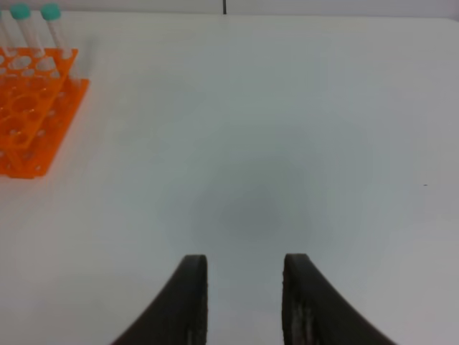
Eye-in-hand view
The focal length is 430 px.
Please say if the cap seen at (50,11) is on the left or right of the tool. left
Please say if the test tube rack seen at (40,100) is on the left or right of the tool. left
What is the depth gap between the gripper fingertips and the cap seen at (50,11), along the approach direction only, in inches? 14.9 inches
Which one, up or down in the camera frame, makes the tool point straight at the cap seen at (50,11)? up
